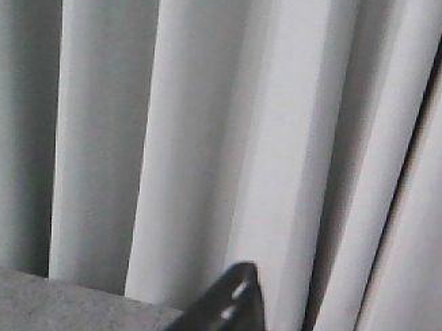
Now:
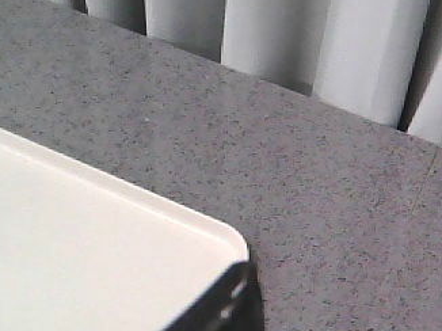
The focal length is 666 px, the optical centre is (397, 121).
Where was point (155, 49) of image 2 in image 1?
[59, 289]
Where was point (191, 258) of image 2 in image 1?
out of view
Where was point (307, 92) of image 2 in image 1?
hidden
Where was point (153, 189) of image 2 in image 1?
out of view
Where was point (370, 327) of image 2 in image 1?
out of view
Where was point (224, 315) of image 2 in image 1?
on the gripper
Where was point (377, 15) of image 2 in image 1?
[276, 230]
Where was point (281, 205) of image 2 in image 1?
out of view
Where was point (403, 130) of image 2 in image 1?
out of view
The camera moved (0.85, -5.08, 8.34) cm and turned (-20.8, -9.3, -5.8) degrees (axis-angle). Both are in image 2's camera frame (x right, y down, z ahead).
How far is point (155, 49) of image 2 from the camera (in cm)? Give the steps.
Match in image 1: (59, 289)
Lens distortion: too large to triangulate
Depth ≈ 65.5 cm
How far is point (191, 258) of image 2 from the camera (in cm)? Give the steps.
Match in image 1: out of view, so can't triangulate
Depth ≈ 48.4 cm
